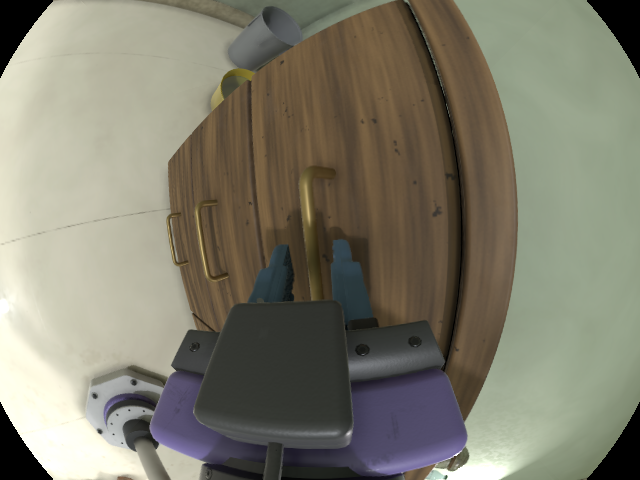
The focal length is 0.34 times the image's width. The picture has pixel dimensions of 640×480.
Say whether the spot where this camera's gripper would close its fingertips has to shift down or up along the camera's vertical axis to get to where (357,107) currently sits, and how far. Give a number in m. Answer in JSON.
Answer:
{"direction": "up", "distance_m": 0.121}

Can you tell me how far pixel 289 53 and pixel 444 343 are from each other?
1.071 ft

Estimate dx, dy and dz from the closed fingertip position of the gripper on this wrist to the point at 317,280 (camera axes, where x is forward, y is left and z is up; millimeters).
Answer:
(2, -3, -17)

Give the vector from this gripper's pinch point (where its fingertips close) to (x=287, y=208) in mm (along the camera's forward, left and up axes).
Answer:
(61, 28, 46)

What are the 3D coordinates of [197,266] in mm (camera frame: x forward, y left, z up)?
(423, 271, -59)

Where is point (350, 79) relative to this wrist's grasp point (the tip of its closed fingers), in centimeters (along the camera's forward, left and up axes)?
(-0.9, -3.1, 15.1)

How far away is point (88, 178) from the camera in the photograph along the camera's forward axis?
345 millimetres

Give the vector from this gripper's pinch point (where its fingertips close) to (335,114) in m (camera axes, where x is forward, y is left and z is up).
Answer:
(0.007, -0.019, 0.122)

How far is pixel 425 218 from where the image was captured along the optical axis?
13.9cm

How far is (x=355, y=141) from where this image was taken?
0.524 ft

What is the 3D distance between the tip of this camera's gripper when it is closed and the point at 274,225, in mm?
95

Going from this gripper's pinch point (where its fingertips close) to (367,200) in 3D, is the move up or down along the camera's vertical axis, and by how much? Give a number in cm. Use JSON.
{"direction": "up", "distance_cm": 4.4}

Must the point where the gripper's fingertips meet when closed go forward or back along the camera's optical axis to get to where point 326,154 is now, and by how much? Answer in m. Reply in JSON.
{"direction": "forward", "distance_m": 0.021}

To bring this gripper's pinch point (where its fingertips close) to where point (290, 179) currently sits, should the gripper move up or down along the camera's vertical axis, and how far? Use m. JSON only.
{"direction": "up", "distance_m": 0.074}

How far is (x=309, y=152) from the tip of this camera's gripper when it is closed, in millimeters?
100

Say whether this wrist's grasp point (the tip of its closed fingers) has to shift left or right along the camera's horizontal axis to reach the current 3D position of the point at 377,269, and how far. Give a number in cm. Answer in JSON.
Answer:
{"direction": "right", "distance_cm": 5.2}

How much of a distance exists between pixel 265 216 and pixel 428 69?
0.218 metres

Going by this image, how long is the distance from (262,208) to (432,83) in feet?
0.695

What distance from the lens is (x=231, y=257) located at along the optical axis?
31.1 cm

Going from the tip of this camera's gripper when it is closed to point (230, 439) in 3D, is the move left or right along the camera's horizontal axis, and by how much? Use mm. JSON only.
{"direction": "left", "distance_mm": 18}
